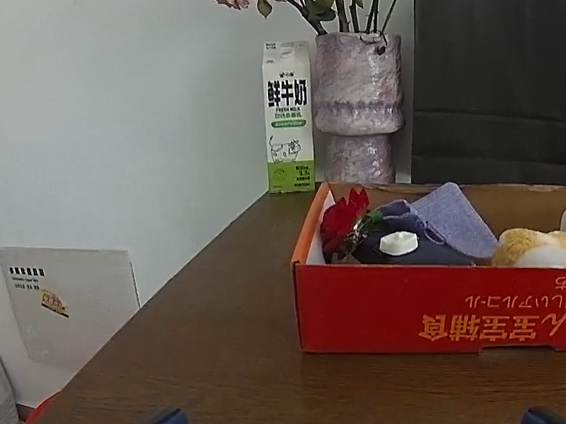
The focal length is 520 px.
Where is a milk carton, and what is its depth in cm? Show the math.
Location: (289, 118)
Opposite edges: (263, 119), (311, 116)
Apparent size = sqrt((311 - 263)^2 + (119 - 116)^2) = 48 px
Physical size ≈ 7.3 cm
Depth = focal length * physical size / apparent size = 520 * 7.3 / 48 = 79.1 cm
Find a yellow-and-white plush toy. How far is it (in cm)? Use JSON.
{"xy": [545, 246], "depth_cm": 39.8}
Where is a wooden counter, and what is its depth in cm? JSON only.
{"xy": [360, 403], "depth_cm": 32.9}
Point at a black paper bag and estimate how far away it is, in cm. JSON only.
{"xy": [503, 83], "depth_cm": 67.2}
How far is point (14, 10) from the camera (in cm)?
82.1
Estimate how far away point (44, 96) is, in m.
0.897
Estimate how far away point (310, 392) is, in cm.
34.2
